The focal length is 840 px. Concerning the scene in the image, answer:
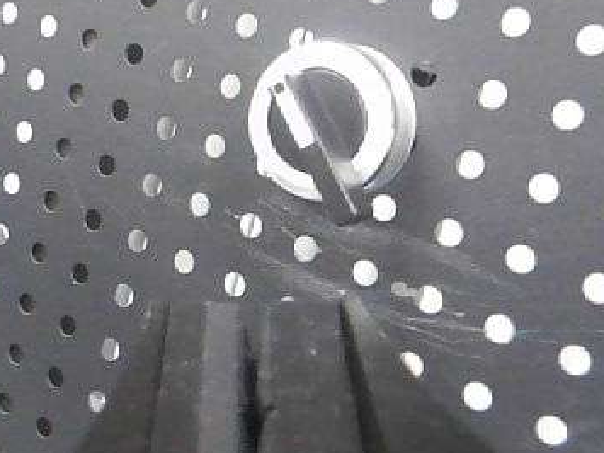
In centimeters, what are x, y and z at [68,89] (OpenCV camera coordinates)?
(-6.9, -4.0, 24.2)

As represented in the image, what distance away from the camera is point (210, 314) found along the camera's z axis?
4.31 inches

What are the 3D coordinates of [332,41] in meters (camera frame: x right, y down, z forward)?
(0.007, -0.042, 0.188)

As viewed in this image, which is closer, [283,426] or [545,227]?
[283,426]

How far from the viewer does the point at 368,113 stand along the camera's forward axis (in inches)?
7.07

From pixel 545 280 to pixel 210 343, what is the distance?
0.374 feet

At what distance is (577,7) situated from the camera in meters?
0.183

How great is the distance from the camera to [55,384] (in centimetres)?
26.0

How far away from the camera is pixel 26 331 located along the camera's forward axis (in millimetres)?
261

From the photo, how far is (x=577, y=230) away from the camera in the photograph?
7.47 inches

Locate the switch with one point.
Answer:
(330, 121)

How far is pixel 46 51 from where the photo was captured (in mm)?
244

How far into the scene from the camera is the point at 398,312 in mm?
211

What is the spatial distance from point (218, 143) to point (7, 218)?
0.269 ft

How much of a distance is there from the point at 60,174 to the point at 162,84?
0.154ft

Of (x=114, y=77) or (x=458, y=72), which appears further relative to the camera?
(x=114, y=77)

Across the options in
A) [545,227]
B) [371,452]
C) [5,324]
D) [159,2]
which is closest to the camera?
[371,452]

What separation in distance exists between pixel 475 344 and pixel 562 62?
69 millimetres
